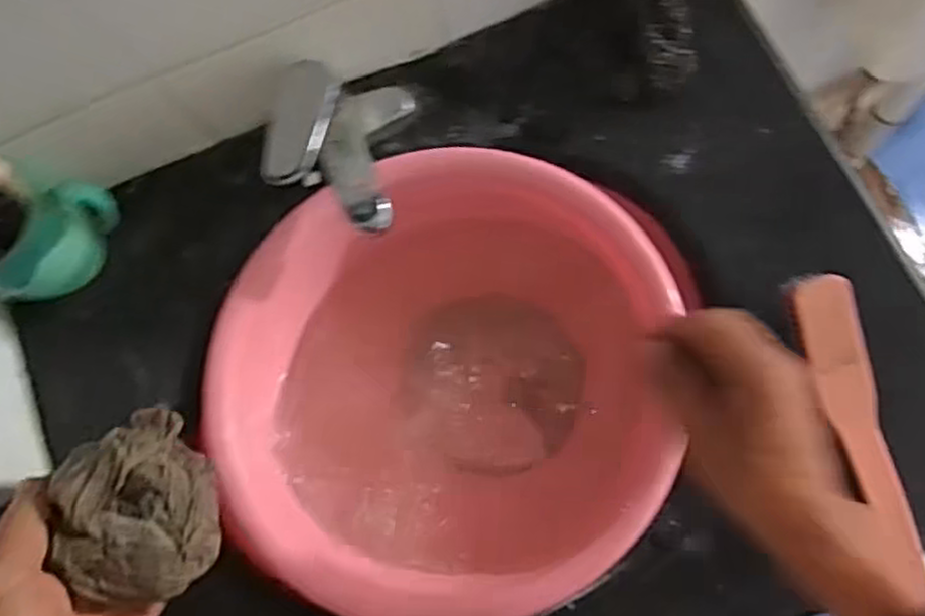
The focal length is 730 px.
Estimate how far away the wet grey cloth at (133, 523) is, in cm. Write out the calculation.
Edge pixels: (138, 409), (138, 613)
Physical size ~ 10.9 cm
Apparent size = 613 - 409 = 204 px
Distance = focal length * physical size / apparent size = 730 * 10.9 / 204 = 39.0 cm
